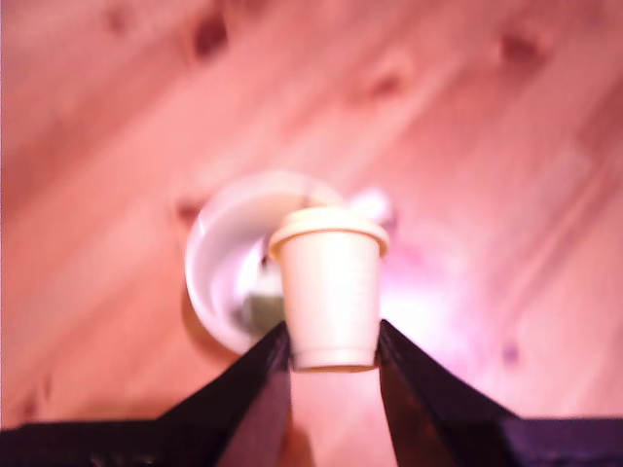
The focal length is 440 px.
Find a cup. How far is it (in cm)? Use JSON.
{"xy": [327, 250], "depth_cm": 11.8}
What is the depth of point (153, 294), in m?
0.27
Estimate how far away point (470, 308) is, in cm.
27.0
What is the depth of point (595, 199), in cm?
28.5
